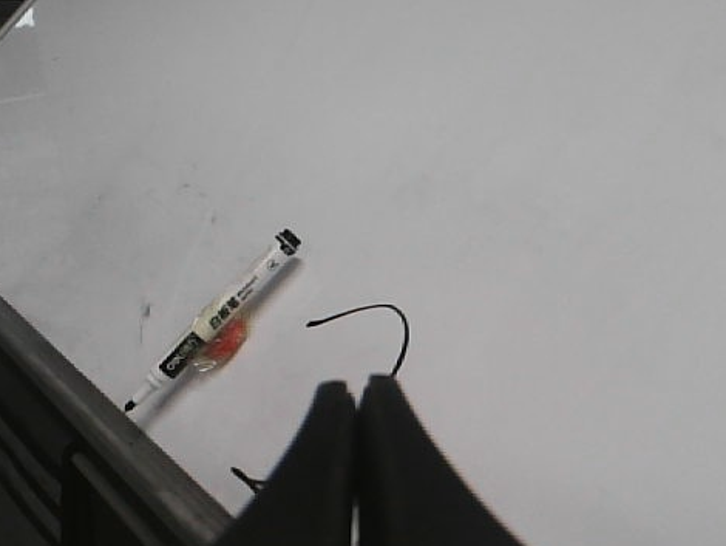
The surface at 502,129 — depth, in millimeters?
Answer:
422 millimeters.
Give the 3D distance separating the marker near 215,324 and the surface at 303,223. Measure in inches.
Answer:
3.3 inches.
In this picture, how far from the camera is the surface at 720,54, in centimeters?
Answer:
37.3 centimeters.
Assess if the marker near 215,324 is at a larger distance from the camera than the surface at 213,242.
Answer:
No.
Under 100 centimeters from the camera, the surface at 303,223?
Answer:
Yes.
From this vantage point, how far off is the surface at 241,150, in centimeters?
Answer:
53.3 centimeters.
